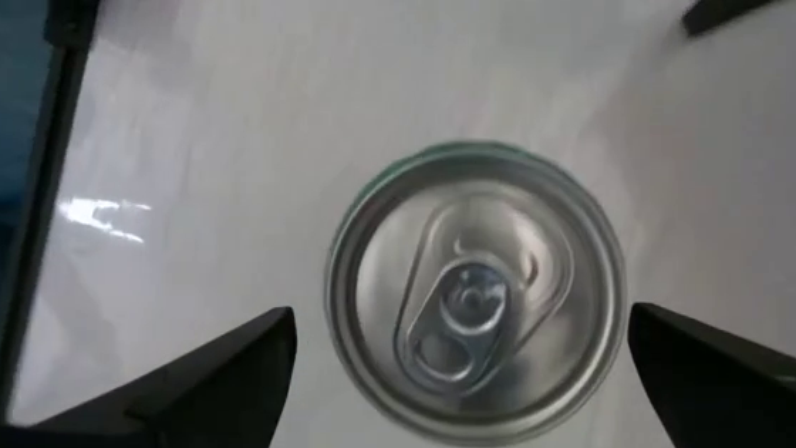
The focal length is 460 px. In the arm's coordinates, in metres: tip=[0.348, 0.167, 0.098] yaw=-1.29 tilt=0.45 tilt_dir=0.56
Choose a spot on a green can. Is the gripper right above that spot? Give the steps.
Green can: pixel (475, 290)
Going straight down, the gripper lands at: (470, 312)
Offset right in the image ≈ 0.002 m
Offset up in the image ≈ 0.010 m
Image right, in the arm's axes = (cos(yaw), sin(yaw)) = (cos(-1.29), sin(-1.29)) = (0.277, -0.961)
Image up, in the arm's axes = (-sin(yaw), cos(yaw)) = (0.961, 0.277)
Move = offset right × image right + offset up × image up = 0.002 × (0.277, -0.961) + 0.010 × (0.961, 0.277) = (0.010, 0.001) m
Target = tip + move = (0.348, 0.167) + (0.010, 0.001) = (0.358, 0.168) m
Length of the move = √(0.010² + 0.001²) = 0.010 m
Lined up (within 0.02 m)? 0.010 < 0.02, so yes
